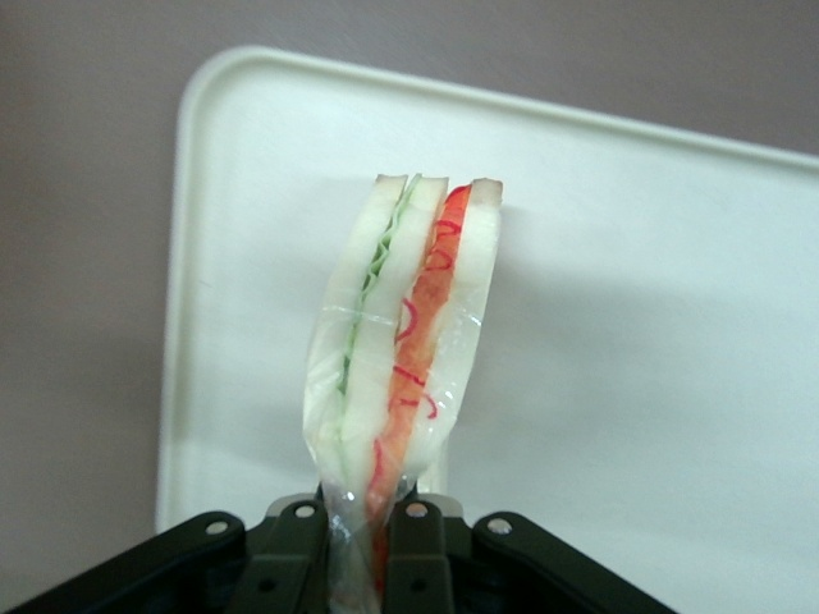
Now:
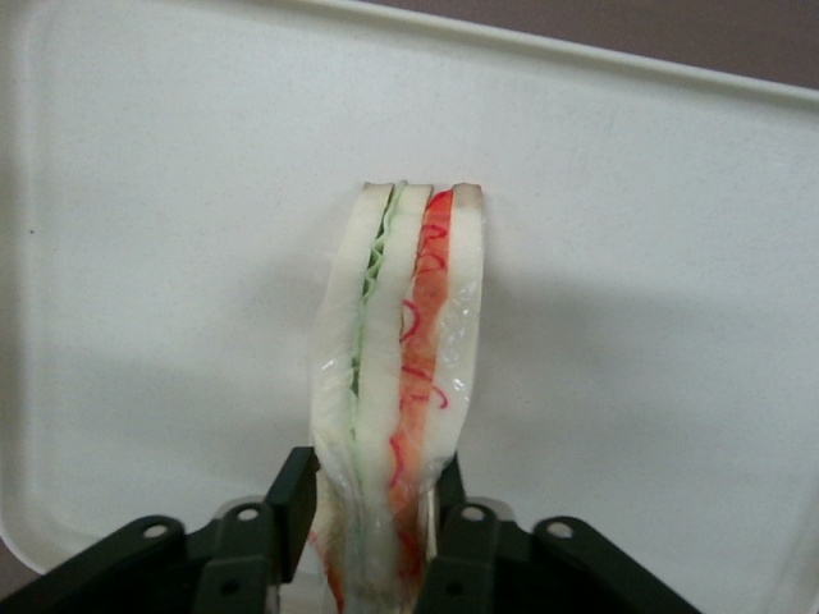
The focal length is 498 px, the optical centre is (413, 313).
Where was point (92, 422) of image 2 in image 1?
[243, 446]
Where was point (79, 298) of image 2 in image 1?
[241, 339]
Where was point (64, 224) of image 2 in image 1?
[233, 275]
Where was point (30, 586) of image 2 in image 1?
on the gripper
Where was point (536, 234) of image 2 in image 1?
[654, 291]
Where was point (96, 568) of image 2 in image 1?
on the gripper
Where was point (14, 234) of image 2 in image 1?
[189, 283]
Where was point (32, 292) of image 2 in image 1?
[200, 332]
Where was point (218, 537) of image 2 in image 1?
on the gripper
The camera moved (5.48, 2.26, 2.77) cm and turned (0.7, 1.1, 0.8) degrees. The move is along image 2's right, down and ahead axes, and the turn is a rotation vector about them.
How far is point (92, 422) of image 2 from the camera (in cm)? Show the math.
In image 1: (243, 446)
Lens distortion: small
With the camera's turn undone = (243, 446) rotated by (-0.7, -1.1, -0.8) degrees = (234, 456)
Disparity in x = 234 - 92 = 142 px
Pixels from centre = 234 - 413 = -179 px
Depth = (focal length * move right - pixels from centre * move ahead) / disparity = (498 * 5.48 - (-179) * 2.77) / 142 = (2729.04 - (-495.83)) / 142 = 3224.87 / 142 = 22.7 cm
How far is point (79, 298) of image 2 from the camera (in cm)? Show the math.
In image 1: (241, 339)
Lens distortion: small
With the camera's turn undone = (241, 339) rotated by (-0.7, -1.1, -0.8) degrees = (231, 348)
Disparity in x = 231 - 79 = 152 px
Pixels from centre = 231 - 413 = -182 px
Depth = (focal length * move right - pixels from centre * move ahead) / disparity = (498 * 5.48 - (-182) * 2.77) / 152 = (2729.04 - (-504.14)) / 152 = 3233.18 / 152 = 21.3 cm
